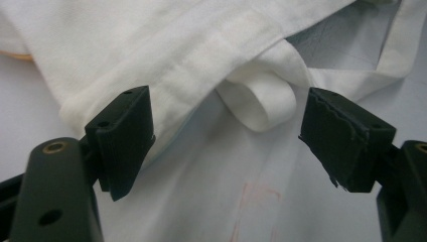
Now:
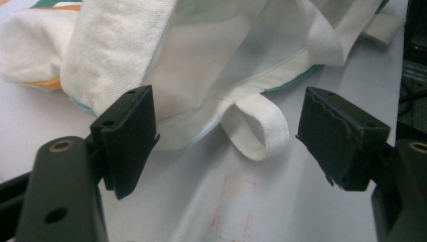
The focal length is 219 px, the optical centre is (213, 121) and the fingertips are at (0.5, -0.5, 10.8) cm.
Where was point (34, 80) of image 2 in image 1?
[3, 49]
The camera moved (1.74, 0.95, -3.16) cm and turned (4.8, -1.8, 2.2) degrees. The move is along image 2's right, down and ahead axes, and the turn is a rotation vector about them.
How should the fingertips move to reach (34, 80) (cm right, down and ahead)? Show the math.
Match in image 1: (3, 49)
Lens distortion: too large to triangulate
Estimated depth: about 19.2 cm
Right of the camera = (x - centre x) * depth / focal length = (34 - 213) * 19.2 / 219 = -15.7 cm
Down from the camera = (y - centre y) * depth / focal length = (80 - 121) * 19.2 / 219 = -3.6 cm
Offset = (right, down, depth) - fingertips = (-15.7, -3.6, 19.2) - (0.5, -0.5, 10.8) = (-16.2, -3.1, 8.4) cm
Is that point where the fingertips would close? no
